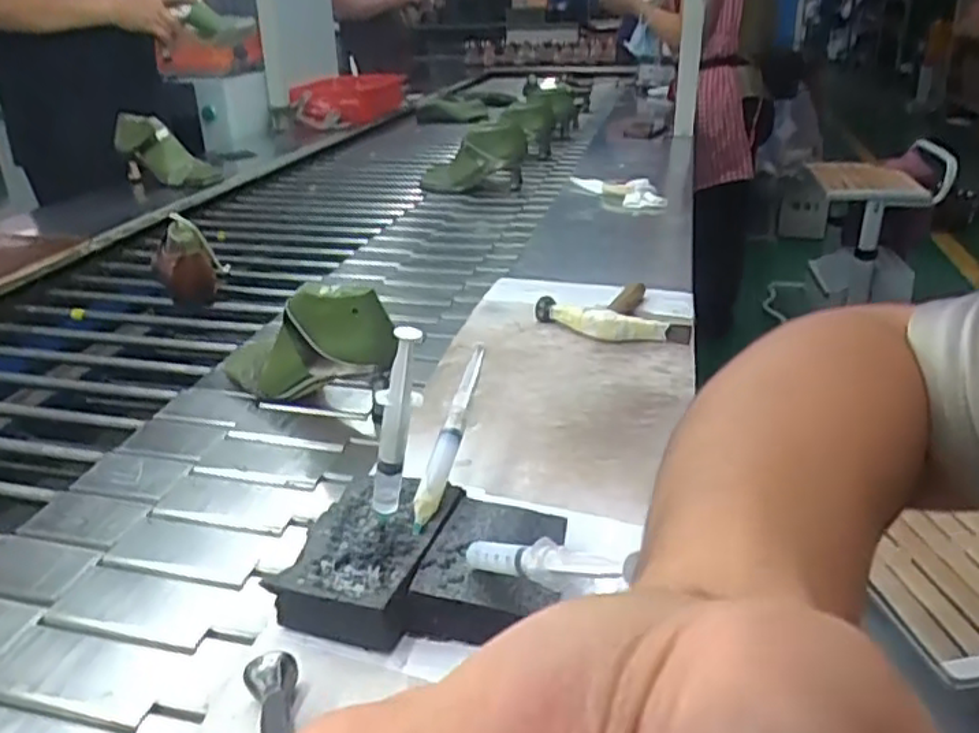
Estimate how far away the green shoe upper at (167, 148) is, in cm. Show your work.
Endpoints: (117, 115), (213, 183)
Actual size ≈ 24.9 cm
Size in pixels = √((213 − 117)² + (183 − 115)²) = 118 px
Focal length ≈ 780 px
Depth = focal length × actual size / size in pixels = 780 × 24.9 / 118 = 164.6 cm
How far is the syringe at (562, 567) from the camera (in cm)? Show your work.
Endpoints: (465, 553), (630, 578)
Actual size ≈ 8.8 cm
Size in pixels = √((630 − 465)² + (578 − 553)²) = 167 px
Depth = focal length × actual size / size in pixels = 780 × 8.8 / 167 = 41.1 cm
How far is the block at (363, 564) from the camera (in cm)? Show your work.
Endpoints: (405, 478), (335, 642)
Actual size ≈ 11.5 cm
Size in pixels = √((405 − 335)² + (642 − 478)²) = 178 px
Depth = focal length × actual size / size in pixels = 780 × 11.5 / 178 = 50.4 cm
